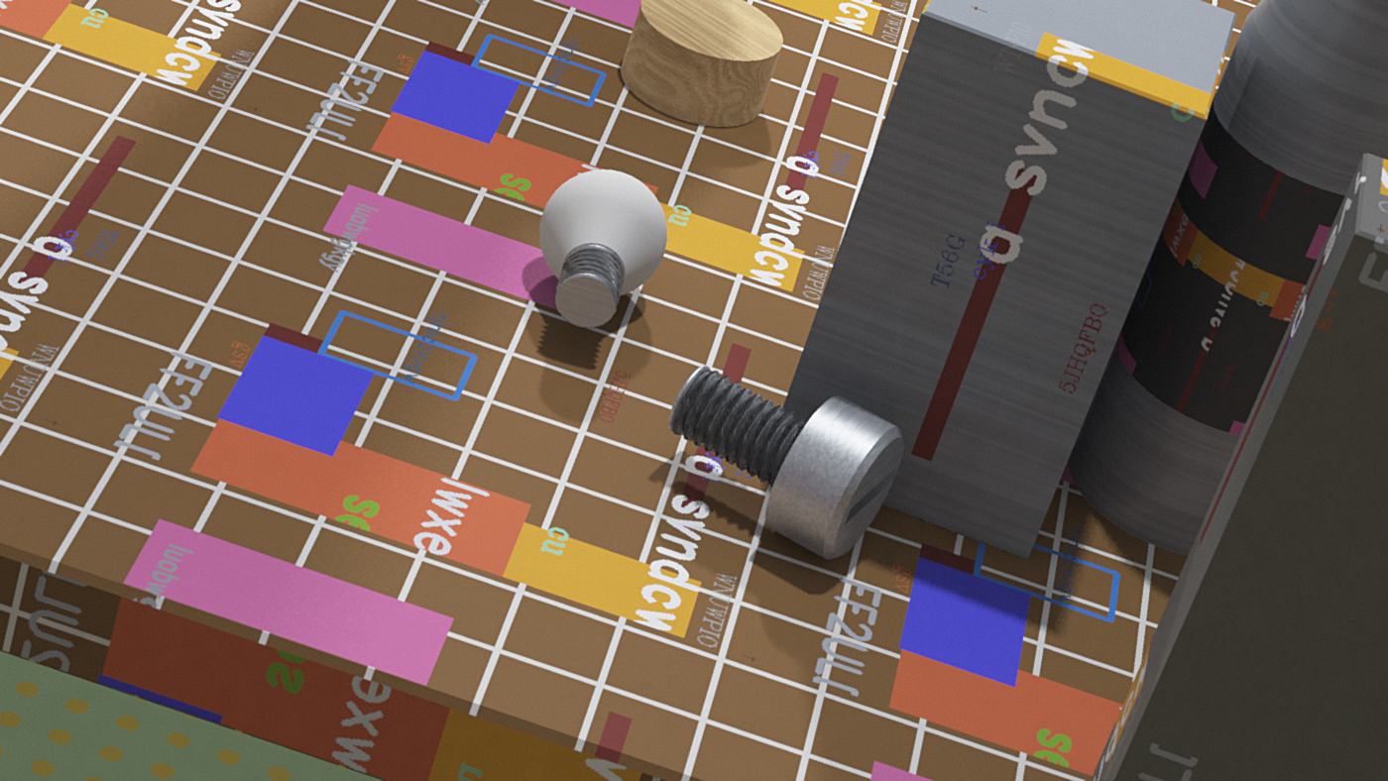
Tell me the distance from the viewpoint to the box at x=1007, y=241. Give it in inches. About 35.5 in.
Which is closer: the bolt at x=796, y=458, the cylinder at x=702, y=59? The bolt.
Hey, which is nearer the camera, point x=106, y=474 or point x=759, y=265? Point x=106, y=474.
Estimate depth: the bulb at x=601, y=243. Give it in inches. About 38.0 in.
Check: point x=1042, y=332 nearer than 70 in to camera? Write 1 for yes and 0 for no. 1
